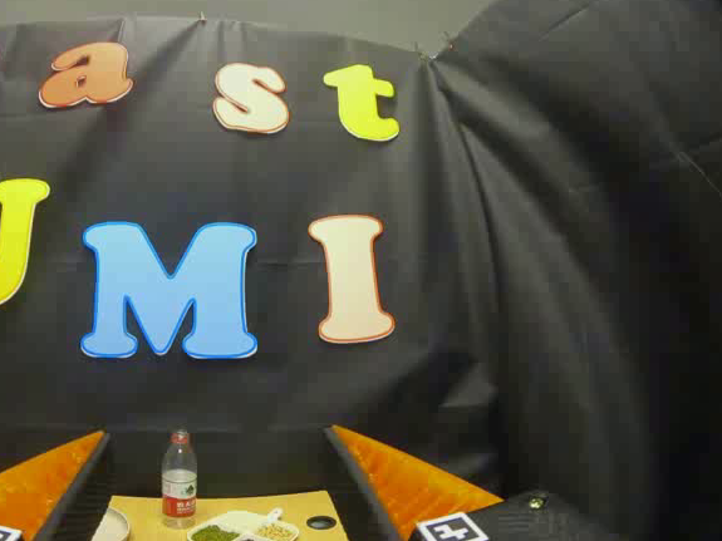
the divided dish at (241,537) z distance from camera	0.520 m
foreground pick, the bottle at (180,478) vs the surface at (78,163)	the bottle at (180,478)
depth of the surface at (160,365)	0.690 m
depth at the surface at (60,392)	0.589 m
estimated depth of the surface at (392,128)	1.003 m
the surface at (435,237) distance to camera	0.966 m
